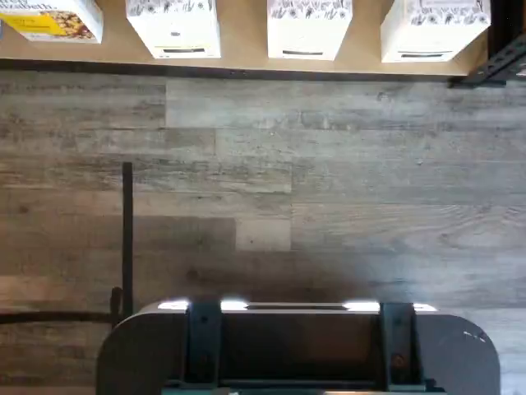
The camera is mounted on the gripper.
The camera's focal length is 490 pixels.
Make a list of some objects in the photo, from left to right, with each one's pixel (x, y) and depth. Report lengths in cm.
- yellow and white box: [168, 29], 76.2 cm
- white floral box: [297, 29], 75.4 cm
- white floral box: [412, 30], 74.0 cm

